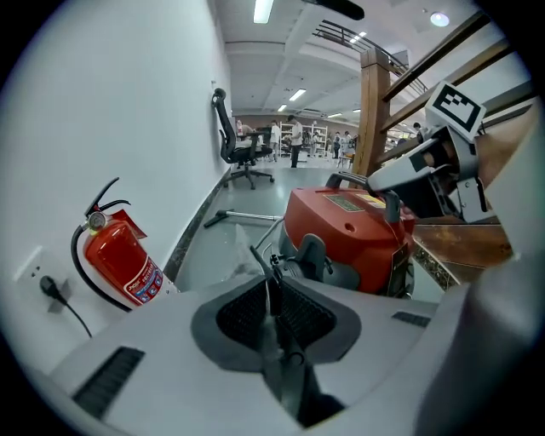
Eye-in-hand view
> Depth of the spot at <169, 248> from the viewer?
approx. 48.6 cm
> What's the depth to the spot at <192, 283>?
approx. 47.2 cm
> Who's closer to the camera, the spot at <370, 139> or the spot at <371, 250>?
the spot at <371, 250>
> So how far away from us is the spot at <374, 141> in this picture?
approx. 63.9 cm
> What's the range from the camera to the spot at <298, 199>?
approx. 18.4 cm
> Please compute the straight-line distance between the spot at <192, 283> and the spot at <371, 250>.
approx. 63.9 cm
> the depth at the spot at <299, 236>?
approx. 17.8 cm
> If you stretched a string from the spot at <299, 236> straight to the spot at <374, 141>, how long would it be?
approx. 93.0 cm
